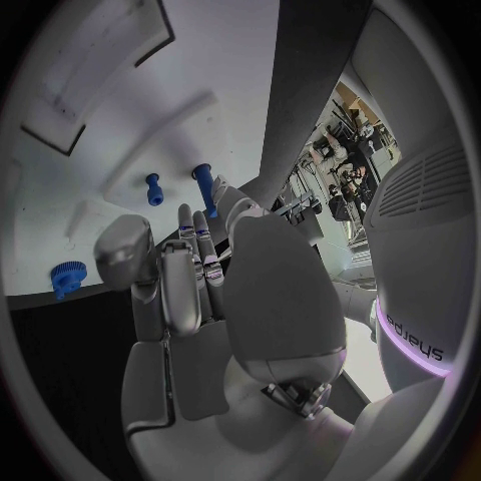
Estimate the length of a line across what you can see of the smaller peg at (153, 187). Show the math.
True size ≈ 2.2 cm
Edges: (151, 174), (157, 205)
Apparent size = sqrt((157 - 151)^2 + (205 - 174)^2) = 32 px
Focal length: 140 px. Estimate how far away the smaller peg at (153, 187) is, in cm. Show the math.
Distance from the camera = focal length * true size / apparent size = 140 * 2.2 / 32 = 9.6 cm
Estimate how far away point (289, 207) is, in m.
1.258
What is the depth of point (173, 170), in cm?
10.9
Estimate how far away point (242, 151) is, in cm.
14.6
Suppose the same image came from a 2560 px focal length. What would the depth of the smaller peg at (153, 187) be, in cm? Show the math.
Distance from the camera = focal length * true size / apparent size = 2560 * 2.2 / 32 = 176.0 cm
